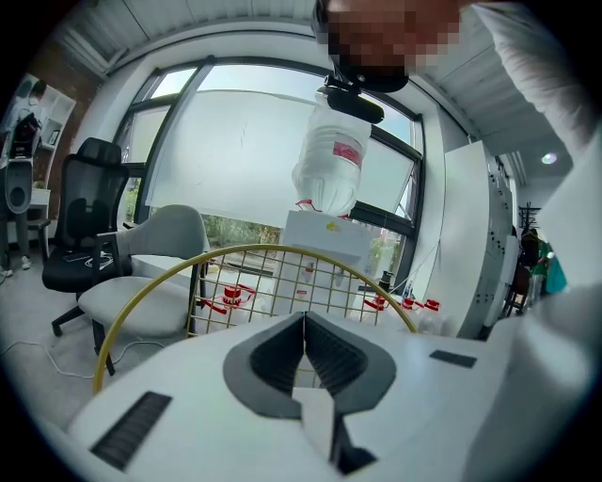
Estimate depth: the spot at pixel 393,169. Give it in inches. Around 47.0 inches
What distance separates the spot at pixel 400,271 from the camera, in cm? Around 127.4 centimetres
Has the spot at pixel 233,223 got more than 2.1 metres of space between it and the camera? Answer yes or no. No
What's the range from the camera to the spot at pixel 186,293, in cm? Around 47.2 centimetres
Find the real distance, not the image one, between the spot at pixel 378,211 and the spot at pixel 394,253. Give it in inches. Around 22.6 inches
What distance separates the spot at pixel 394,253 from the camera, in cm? Around 135.9 centimetres
